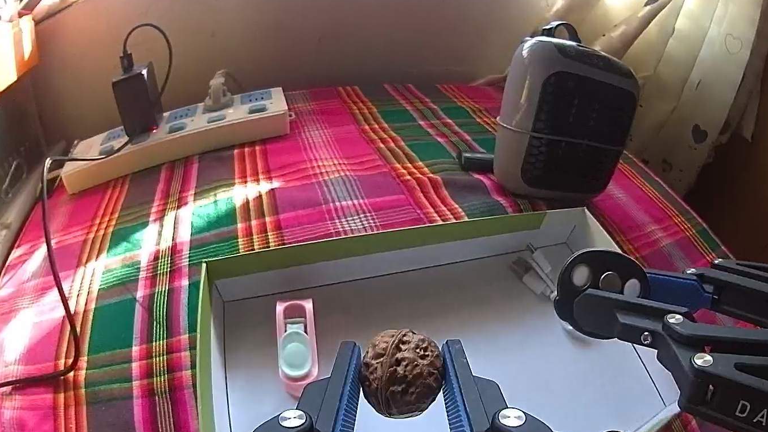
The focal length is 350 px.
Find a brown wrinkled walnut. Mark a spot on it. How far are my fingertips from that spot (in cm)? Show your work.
Where the fingertips would meet: pixel (398, 353), depth ~ 13.1 cm
Brown wrinkled walnut: pixel (403, 363), depth ~ 10.4 cm
Forward = object depth - fingertip depth = 10.4 - 13.1 = -2.7 cm
Right of the fingertips ~ 0.2 cm
Down from the fingertips ~ -0.4 cm
Total distance = sqrt(forward**2 + right**2 + down**2) = sqrt((-2.7)**2 + 0.2**2 + (-0.4)**2) = 2.7 cm
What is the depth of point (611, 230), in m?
0.268
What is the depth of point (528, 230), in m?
0.217
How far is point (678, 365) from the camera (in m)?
0.086
